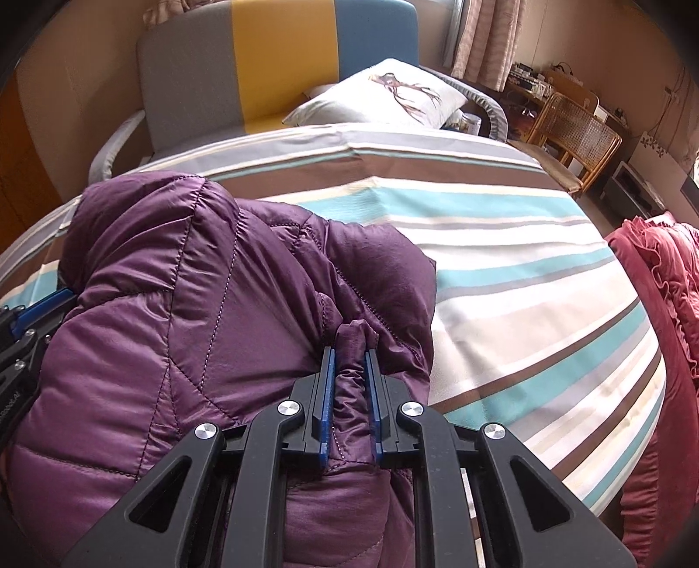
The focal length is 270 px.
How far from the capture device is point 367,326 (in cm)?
12.1

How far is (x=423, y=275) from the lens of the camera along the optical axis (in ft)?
0.443

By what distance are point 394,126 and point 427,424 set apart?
395 millimetres

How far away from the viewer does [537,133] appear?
0.867 metres

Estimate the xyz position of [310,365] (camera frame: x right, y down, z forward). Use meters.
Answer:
(-0.017, 0.032, 0.113)

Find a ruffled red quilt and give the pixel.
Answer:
(664,270)

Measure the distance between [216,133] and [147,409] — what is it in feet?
3.109

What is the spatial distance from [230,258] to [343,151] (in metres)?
0.234

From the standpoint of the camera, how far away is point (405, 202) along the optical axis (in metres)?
0.240

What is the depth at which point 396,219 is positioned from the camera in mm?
226

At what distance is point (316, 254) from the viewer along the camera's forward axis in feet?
0.422

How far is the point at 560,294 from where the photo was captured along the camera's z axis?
20.0cm

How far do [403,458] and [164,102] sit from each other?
109.3 cm

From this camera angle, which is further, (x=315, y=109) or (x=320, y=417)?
(x=315, y=109)

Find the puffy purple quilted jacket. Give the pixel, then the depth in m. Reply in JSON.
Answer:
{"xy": [197, 328], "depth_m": 0.093}

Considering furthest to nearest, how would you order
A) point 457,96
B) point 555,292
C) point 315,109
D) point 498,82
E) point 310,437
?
point 498,82 > point 457,96 > point 315,109 > point 555,292 > point 310,437

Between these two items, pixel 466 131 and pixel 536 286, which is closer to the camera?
pixel 536 286

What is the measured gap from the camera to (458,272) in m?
0.200

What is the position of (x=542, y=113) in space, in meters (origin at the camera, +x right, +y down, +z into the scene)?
(0.884, -0.813, 0.787)
